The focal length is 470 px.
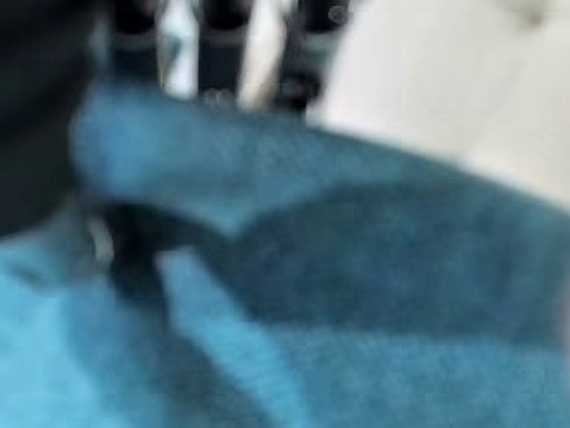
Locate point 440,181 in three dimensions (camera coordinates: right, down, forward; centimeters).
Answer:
(3.1, -0.7, 10.5)

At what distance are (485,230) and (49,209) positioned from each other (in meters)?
0.086

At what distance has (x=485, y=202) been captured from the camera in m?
0.108

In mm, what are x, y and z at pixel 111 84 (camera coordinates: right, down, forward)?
(-36, -27, 93)

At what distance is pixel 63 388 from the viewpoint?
0.091 m

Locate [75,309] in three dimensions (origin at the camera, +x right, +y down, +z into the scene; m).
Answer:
(-0.043, 0.020, 0.091)

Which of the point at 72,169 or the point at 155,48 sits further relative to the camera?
the point at 155,48

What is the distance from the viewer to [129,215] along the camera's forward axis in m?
0.094

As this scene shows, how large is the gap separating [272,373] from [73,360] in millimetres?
40

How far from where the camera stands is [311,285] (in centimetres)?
9.9

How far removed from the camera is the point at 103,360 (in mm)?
90

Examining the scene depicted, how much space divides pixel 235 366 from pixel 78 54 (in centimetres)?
6.5

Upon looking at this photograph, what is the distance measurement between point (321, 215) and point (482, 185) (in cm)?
3.5

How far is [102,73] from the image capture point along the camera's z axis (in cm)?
9.5

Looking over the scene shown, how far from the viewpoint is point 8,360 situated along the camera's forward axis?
93mm

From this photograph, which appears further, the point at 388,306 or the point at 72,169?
the point at 388,306

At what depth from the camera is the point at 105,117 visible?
0.292 feet

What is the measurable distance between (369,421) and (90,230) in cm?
6.5

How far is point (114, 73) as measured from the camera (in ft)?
0.363
